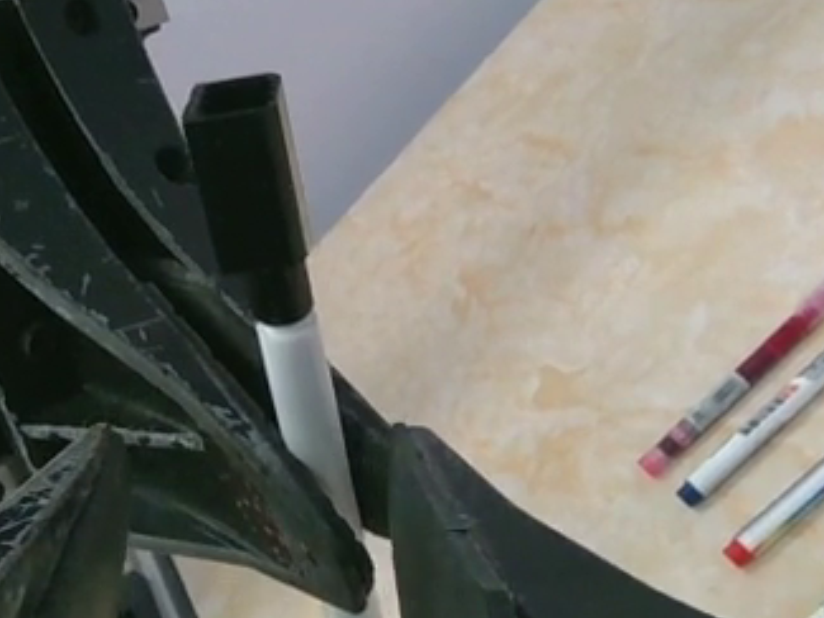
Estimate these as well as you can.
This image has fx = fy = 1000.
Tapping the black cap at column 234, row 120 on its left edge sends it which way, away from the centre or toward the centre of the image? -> toward the centre
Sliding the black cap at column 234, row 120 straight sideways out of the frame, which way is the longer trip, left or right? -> right
